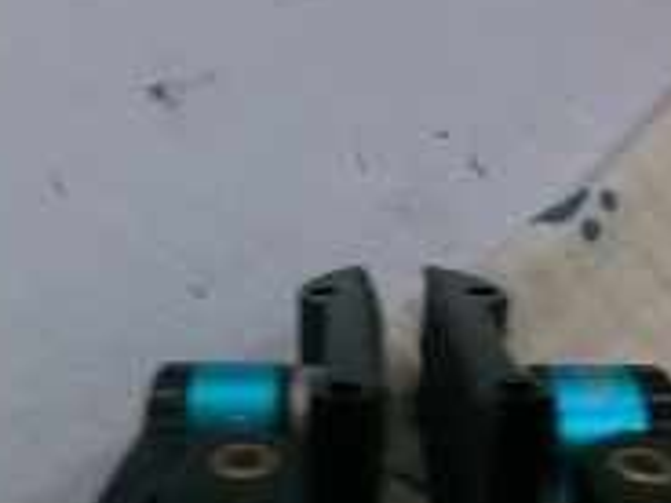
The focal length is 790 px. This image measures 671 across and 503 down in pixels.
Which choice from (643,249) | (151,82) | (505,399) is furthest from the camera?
(151,82)

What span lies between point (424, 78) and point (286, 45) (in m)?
0.028

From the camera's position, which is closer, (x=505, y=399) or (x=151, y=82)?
(x=505, y=399)

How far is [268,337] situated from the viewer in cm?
12.1

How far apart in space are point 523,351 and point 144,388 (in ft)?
0.177

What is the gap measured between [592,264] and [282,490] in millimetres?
72

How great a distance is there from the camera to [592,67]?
0.163 metres

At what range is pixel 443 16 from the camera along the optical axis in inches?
6.61

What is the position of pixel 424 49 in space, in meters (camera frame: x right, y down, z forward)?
(0.018, -0.040, 0.161)

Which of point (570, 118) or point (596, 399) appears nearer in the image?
point (596, 399)

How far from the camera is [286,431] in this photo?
7.9 cm

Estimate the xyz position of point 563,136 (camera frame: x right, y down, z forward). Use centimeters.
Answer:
(4.3, -2.1, 15.1)

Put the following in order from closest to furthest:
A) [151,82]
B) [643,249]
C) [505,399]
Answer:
[505,399] → [643,249] → [151,82]

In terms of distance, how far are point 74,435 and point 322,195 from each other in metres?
0.057

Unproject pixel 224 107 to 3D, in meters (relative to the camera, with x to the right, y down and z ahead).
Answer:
(-0.021, -0.026, 0.147)

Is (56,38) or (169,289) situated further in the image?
(56,38)

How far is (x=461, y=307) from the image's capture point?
0.091 m

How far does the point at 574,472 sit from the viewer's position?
7.2cm

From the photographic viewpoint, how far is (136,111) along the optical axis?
14.5 centimetres

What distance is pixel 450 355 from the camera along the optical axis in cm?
8.6

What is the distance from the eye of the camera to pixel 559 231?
124 millimetres

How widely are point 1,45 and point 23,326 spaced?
6.2 cm

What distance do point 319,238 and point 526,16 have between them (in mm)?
74
